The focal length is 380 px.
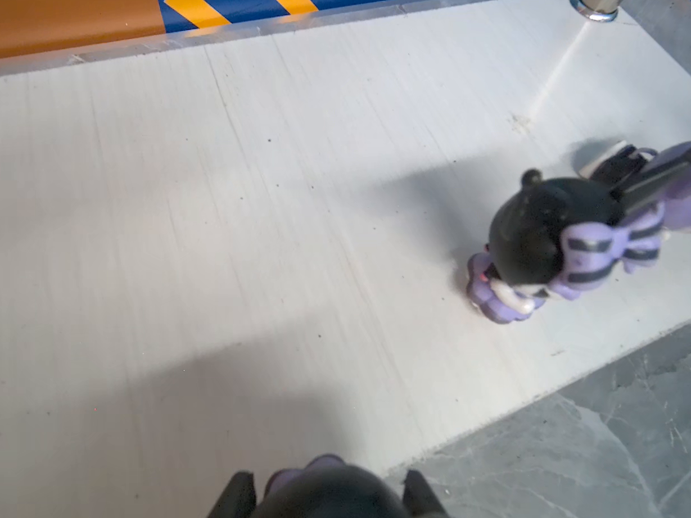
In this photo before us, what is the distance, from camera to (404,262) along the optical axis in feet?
0.50

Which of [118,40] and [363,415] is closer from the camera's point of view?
[363,415]

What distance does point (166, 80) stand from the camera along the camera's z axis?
177 mm

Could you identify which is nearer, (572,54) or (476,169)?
(476,169)

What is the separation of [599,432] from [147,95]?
273 mm

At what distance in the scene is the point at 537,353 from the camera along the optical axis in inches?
5.66

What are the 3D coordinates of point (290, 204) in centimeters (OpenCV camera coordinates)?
(-2.3, -2.1, 15.6)

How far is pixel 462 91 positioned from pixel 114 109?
0.550 ft

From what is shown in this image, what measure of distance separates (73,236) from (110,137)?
0.05m

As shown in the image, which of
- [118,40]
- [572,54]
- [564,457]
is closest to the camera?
[564,457]

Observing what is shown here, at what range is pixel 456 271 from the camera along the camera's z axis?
15.4 centimetres

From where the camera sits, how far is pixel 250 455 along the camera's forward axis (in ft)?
0.37

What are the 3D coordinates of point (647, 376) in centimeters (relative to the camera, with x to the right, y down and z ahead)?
(17.1, 6.3, 22.1)

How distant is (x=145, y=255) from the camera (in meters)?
0.14

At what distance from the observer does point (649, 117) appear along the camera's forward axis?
0.22 meters

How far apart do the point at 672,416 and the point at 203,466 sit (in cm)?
24.5

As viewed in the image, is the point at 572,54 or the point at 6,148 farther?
the point at 572,54

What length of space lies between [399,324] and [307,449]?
0.170ft

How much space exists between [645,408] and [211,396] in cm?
23.0

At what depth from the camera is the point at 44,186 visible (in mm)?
143

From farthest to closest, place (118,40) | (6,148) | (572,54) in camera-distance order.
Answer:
(118,40) → (572,54) → (6,148)

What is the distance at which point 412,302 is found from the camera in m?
0.14

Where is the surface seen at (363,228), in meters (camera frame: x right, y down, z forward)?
(0.007, -0.011, 0.156)
